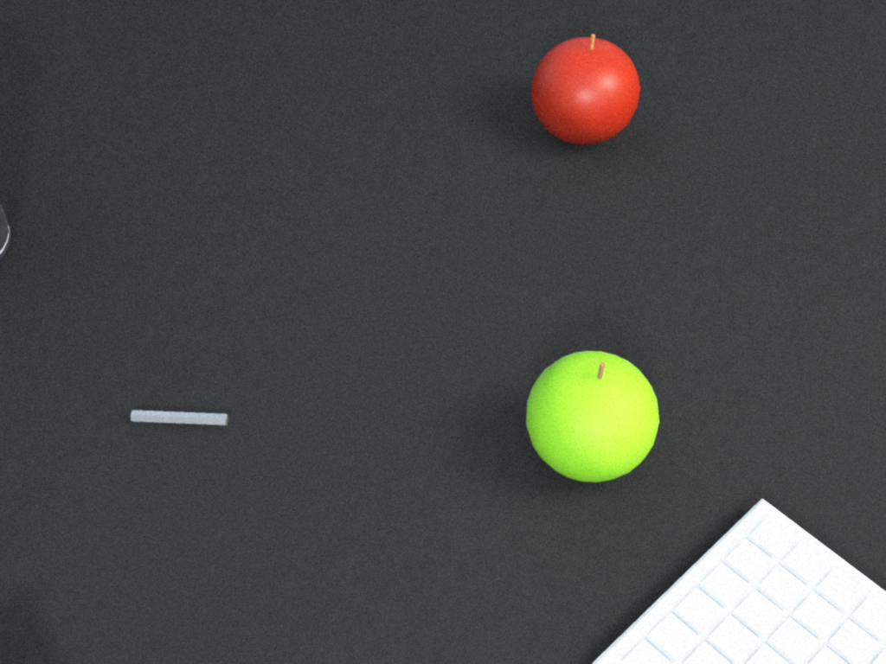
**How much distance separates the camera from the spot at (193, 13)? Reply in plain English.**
From the viewpoint of this photo, the spot at (193, 13) is 84.6cm away.

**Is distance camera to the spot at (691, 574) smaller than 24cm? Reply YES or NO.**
NO

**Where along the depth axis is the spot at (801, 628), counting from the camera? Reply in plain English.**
The range from the camera to the spot at (801, 628) is 49.3cm.

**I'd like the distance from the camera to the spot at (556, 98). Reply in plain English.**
The camera depth at the spot at (556, 98) is 70.8cm.

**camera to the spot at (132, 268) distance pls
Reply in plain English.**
Along the camera's viewing axis, the spot at (132, 268) is 65.9cm out.

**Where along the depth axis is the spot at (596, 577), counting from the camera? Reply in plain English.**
From the viewpoint of this photo, the spot at (596, 577) is 52.7cm away.

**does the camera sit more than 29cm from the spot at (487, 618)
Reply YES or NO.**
YES

